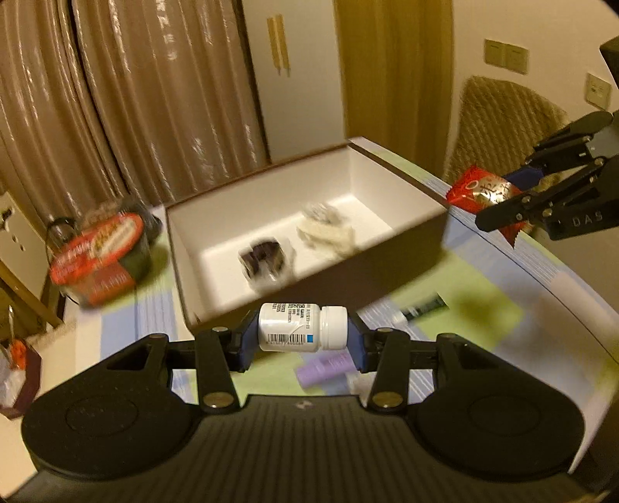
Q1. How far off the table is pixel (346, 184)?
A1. It's 1.0 in up.

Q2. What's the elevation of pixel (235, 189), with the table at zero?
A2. It's 3.7 in up.

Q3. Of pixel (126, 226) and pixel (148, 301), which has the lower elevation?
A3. It's pixel (148, 301).

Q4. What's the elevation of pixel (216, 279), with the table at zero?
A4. It's 0.0 in up.

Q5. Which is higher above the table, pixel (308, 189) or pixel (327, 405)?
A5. It's pixel (327, 405).

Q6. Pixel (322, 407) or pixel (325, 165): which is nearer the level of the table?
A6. Pixel (325, 165) is lower.

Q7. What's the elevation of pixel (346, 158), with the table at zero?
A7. Its height is 3.3 in.

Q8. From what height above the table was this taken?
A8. The camera is at 12.6 in.

